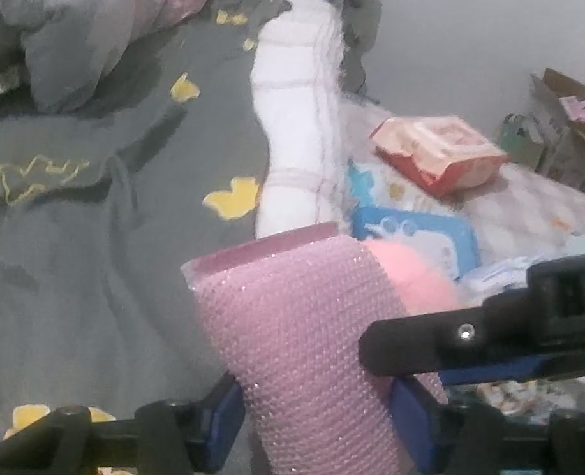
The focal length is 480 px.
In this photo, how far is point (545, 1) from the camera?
1620mm

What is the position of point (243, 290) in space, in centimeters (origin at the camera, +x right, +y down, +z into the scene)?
(-1.4, 1.5, 13.2)

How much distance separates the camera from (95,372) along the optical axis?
0.664 feet

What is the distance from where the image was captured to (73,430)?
0.082m

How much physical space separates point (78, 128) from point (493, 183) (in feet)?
1.748

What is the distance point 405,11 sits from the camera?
178.4cm

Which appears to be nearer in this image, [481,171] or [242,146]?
[242,146]

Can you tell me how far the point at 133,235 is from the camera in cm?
29.7

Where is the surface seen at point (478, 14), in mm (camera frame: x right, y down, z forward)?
(756, -949, 1726)

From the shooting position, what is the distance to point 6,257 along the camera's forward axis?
258mm

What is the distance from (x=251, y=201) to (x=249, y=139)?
0.114 m

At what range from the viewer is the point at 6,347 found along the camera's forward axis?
20.3 centimetres

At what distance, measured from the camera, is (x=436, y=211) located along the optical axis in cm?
51.8

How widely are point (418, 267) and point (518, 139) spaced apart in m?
1.723

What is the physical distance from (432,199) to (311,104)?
178 mm

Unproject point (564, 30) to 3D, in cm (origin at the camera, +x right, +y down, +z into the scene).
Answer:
(114.6, -92.1, 166.6)

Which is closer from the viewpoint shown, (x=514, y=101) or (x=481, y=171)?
(x=481, y=171)

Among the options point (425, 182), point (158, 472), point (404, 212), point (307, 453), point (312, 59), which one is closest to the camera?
point (158, 472)

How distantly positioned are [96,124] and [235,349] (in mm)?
376

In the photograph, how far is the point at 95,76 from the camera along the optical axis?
0.452 metres

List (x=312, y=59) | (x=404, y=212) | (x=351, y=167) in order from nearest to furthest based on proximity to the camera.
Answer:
(x=404, y=212)
(x=351, y=167)
(x=312, y=59)

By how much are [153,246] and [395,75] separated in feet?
6.204

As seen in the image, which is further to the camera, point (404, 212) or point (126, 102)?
point (126, 102)
